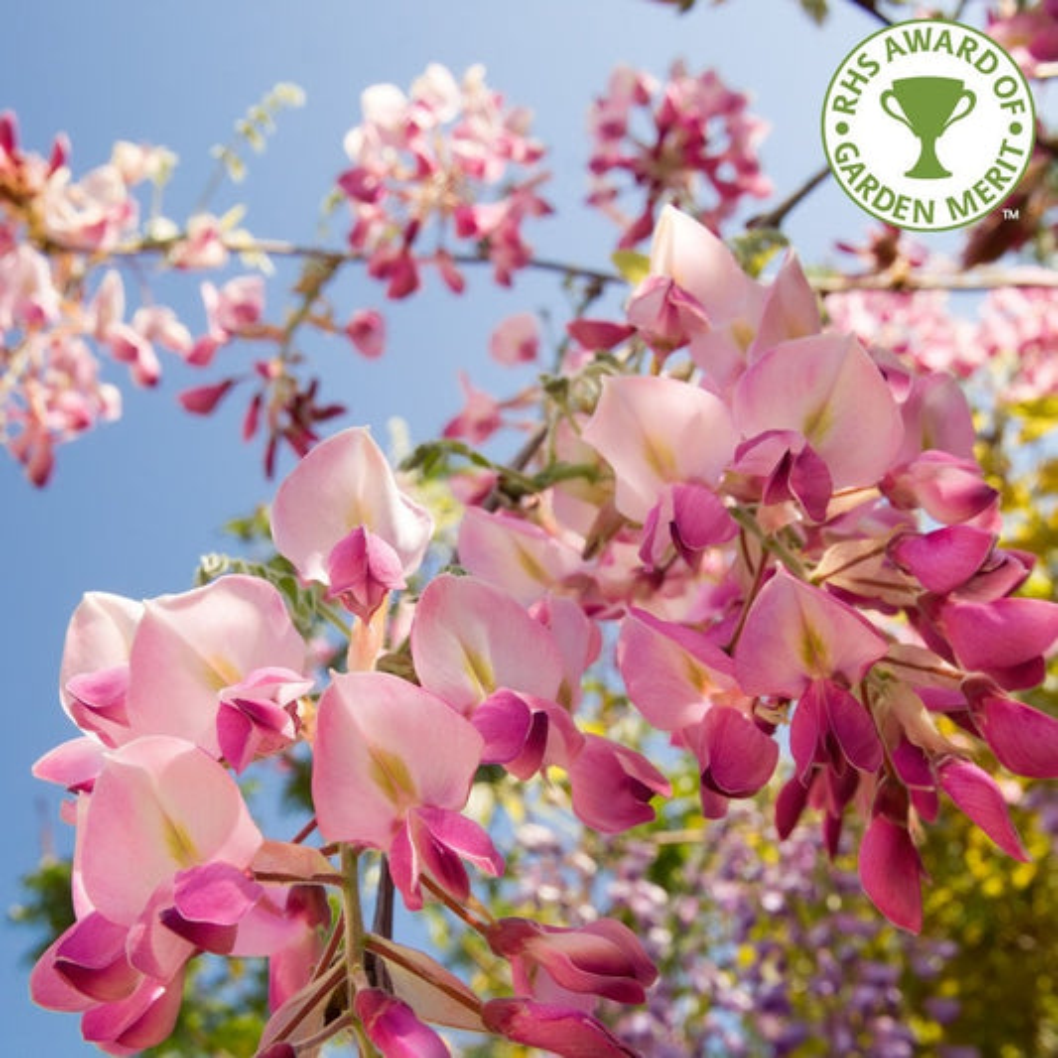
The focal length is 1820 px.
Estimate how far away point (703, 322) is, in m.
0.269
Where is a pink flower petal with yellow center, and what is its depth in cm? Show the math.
Location: (157, 824)
Edges: (84, 888), (223, 769)
Apparent size = √((223 - 84)² + (888 - 769)²) = 183 px
Real size ≈ 2.0 cm
Distance = focal length × real size / apparent size = 1820 × 2.0 / 183 = 19.9 cm
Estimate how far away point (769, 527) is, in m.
0.245
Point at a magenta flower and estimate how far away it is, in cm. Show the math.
Location: (399, 781)
Edges: (338, 673), (461, 898)
Apparent size = √((461 - 338)² + (898 - 673)²) = 256 px
Real size ≈ 2.8 cm
Distance = focal length × real size / apparent size = 1820 × 2.8 / 256 = 19.9 cm
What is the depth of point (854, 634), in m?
0.221
